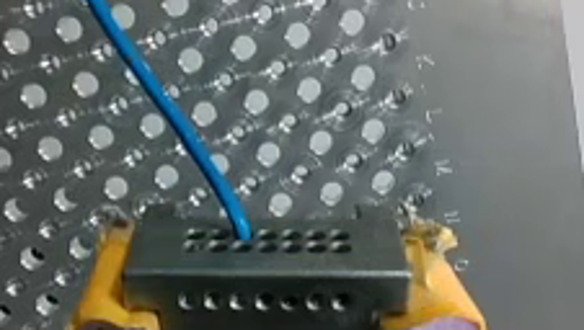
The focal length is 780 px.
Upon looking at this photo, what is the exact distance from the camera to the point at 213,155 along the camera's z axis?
0.31m

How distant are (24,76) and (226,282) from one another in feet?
0.66

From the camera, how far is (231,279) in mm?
116

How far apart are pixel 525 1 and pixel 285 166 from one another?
11.2 centimetres

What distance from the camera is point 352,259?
0.12 metres

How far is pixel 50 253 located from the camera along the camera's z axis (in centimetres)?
30.5

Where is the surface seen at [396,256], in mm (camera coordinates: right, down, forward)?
(16, 14, 120)

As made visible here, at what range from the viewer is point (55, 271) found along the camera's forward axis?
12.08 inches

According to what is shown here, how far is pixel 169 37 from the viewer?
294 millimetres

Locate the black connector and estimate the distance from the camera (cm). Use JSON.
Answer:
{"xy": [262, 259], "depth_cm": 11.9}

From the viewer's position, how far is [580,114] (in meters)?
0.33

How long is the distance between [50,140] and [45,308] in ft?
0.23

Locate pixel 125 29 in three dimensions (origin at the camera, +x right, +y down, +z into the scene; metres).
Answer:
(-0.062, -0.050, 0.290)

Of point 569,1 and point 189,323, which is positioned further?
point 569,1

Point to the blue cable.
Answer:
[133, 65]

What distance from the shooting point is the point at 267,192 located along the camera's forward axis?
31.9 cm

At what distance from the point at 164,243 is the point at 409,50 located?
209 mm
